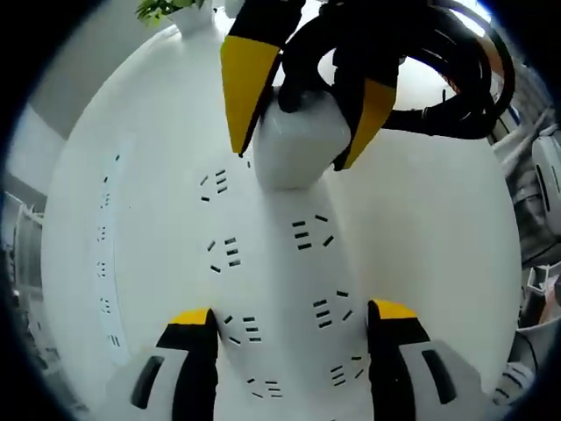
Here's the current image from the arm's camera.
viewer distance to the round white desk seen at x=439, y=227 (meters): 0.137
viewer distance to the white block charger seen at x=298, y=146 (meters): 0.075
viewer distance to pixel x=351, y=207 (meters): 0.140
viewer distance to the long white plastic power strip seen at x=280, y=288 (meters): 0.096
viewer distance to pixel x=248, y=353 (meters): 0.089
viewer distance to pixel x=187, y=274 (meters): 0.119
